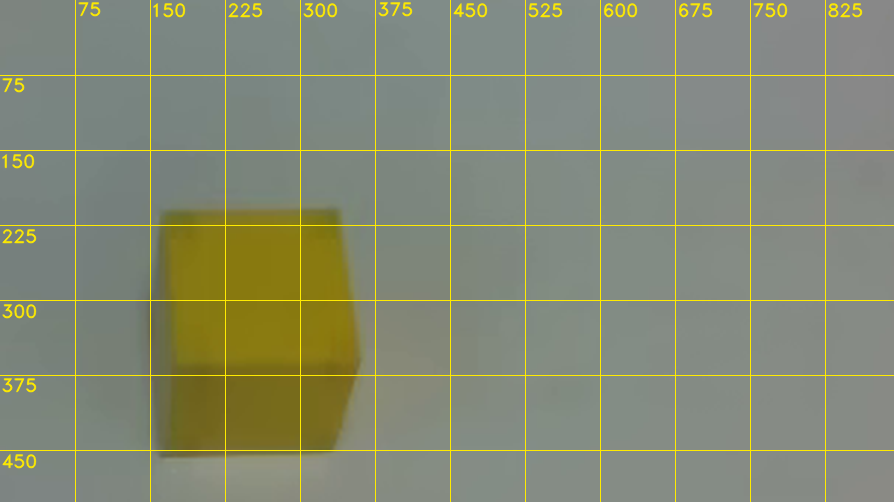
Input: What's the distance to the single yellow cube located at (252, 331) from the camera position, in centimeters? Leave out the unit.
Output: 36.5
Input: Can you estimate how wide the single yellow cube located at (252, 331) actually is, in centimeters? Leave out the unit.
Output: 3.9
